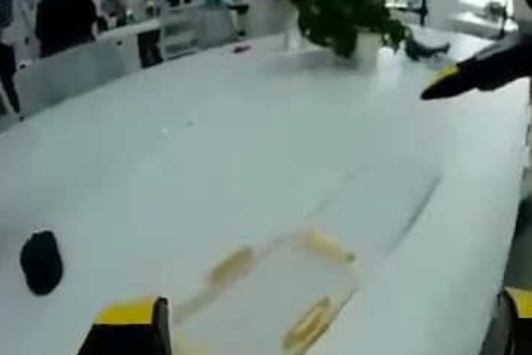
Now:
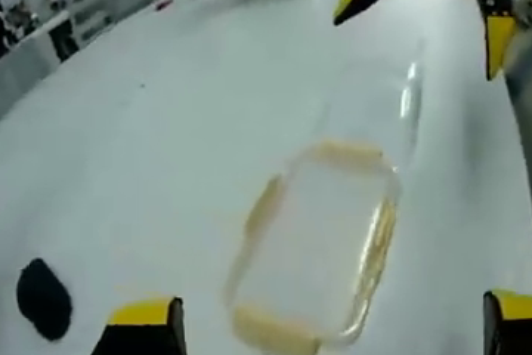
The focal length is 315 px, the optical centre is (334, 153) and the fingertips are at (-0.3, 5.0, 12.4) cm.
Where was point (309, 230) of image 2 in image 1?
[259, 299]
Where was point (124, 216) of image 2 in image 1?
[132, 226]
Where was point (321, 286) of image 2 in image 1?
[245, 346]
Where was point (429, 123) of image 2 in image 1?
[421, 232]
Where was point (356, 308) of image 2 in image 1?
out of view
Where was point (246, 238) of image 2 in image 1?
[207, 285]
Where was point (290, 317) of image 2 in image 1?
out of view
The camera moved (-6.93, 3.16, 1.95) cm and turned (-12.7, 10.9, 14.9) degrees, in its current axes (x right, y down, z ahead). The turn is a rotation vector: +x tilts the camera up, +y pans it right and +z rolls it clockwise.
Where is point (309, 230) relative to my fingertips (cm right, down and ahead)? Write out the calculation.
Same point in image 1: (259, 299)
Lens distortion: large, but it has little effect on this depth
Corrected for the turn = (259, 299) rotated by (12.7, -10.9, -14.9) degrees = (233, 248)
Disparity in x = 233 - 309 = -76 px
Pixels from centre = 233 - 334 = -101 px
Depth = (focal length × move right - pixels from centre × move ahead) / disparity = (315 × (-6.93) - (-101) × 1.95) / (-76) = (-2182.95 - (-196.95)) / (-76) = -1986 / (-76) = 26.1 cm
Right of the camera = (x - centre x) × depth / focal length = (309 - 334) × 26.1 / 315 = -2.1 cm
Down from the camera = (y - centre y) × depth / focal length = (230 - 153) × 26.1 / 315 = 6.4 cm
Offset = (right, down, depth) - fingertips = (-2.1, 6.4, 26.1) - (-0.3, 5.0, 12.4) = (-1.8, 1.4, 13.7) cm
Would the fingertips close on that exact spot? no
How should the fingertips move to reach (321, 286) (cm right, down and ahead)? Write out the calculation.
Same point in image 1: (245, 346)
Lens distortion: large, but it has little effect on this depth
Corrected for the turn = (245, 346) rotated by (12.7, -10.9, -14.9) degrees = (233, 291)
Disparity in x = 233 - 321 = -88 px
Pixels from centre = 233 - 334 = -101 px
Depth = (focal length × move right - pixels from centre × move ahead) / disparity = (315 × (-6.93) - (-101) × 1.95) / (-88) = (-2182.95 - (-196.95)) / (-88) = -1986 / (-88) = 22.6 cm
Right of the camera ≈ -1.0 cm
Down from the camera ≈ 10.1 cm
Offset = (right, down, depth) - fingertips = (-1.0, 10.1, 22.6) - (-0.3, 5.0, 12.4) = (-0.7, 5.1, 10.2) cm
Would the fingertips close on that exact spot? no
